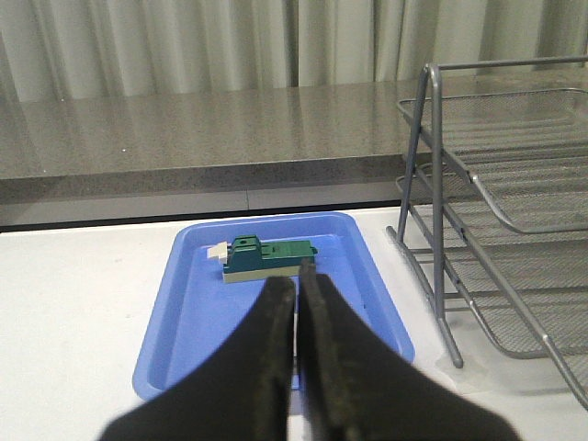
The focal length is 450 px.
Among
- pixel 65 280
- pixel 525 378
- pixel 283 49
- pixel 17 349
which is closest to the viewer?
pixel 525 378

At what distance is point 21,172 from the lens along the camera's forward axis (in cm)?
73.1

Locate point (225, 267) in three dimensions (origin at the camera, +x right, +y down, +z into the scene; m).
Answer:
(-0.088, 0.086, 0.571)

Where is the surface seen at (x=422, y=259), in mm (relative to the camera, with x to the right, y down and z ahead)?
(167, 78, 594)

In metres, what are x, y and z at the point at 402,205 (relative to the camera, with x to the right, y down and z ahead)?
(0.146, 0.007, 0.609)

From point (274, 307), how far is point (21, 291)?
61.5 centimetres

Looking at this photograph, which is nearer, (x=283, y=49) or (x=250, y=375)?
(x=250, y=375)

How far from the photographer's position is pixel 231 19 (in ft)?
3.773

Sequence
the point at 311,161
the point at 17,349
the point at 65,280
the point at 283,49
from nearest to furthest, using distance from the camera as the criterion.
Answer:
the point at 17,349, the point at 65,280, the point at 311,161, the point at 283,49

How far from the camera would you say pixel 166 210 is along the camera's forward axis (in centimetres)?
75.3

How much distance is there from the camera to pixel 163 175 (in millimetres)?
718

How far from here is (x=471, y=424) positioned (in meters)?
0.058

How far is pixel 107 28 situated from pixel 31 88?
0.264 metres

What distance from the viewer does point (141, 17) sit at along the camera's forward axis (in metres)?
1.191

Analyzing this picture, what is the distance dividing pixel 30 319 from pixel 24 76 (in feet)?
2.943

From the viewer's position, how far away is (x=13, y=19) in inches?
44.86

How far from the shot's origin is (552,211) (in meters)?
0.407

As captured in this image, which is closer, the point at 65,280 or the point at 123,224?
the point at 65,280

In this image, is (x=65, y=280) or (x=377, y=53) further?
(x=377, y=53)

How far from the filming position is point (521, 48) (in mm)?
1250

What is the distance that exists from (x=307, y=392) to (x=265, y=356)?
0.022 m

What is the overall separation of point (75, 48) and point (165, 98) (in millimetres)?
264

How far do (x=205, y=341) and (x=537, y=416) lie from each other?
321mm
